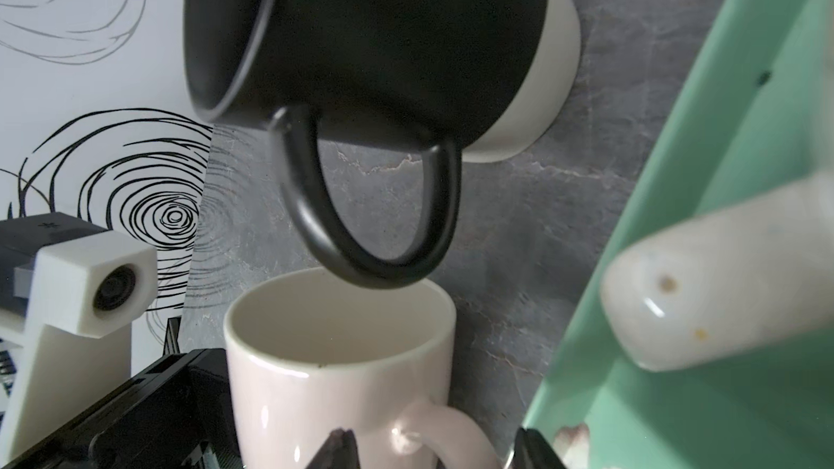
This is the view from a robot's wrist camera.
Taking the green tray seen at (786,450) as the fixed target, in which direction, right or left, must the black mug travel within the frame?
Right.

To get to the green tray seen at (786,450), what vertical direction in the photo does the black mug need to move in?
Down.

